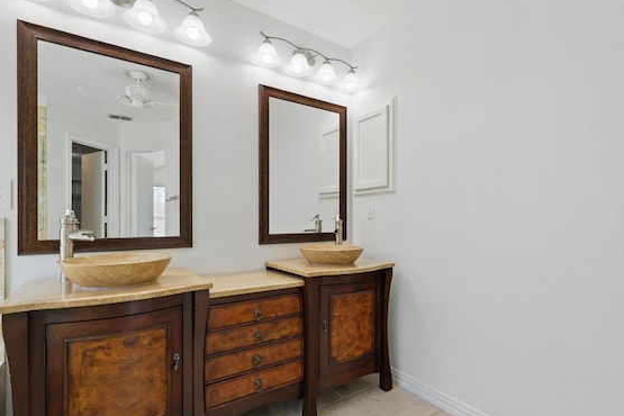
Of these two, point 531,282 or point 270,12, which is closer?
point 531,282

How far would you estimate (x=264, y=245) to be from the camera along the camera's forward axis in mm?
2144

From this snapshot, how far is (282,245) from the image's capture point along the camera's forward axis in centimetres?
223

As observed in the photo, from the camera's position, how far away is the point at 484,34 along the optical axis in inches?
68.5

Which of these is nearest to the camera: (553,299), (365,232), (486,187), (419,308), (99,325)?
(99,325)

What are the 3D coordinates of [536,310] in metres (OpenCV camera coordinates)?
(1.05, 0.48, 1.48)

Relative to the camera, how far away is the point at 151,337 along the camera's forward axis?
4.21ft

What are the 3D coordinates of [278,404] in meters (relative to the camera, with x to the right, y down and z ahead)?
(-0.20, 1.19, 1.90)

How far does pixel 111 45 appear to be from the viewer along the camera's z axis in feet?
5.51

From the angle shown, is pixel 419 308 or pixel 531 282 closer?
pixel 531 282

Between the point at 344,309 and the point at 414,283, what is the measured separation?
1.71 ft

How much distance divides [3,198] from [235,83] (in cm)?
131

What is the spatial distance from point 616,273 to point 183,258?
2.03m

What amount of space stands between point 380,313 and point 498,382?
0.70m

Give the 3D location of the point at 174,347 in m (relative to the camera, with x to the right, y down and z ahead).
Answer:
(-0.58, 0.59, 1.34)

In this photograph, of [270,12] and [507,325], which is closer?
[507,325]

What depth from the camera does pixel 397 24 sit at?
2.24 metres

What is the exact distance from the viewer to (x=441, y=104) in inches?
76.3

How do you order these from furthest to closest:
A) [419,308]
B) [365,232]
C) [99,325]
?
[365,232] > [419,308] > [99,325]

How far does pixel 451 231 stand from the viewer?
186cm

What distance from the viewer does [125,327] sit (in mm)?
1225

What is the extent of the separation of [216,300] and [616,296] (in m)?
1.67

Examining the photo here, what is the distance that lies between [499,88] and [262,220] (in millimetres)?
1538
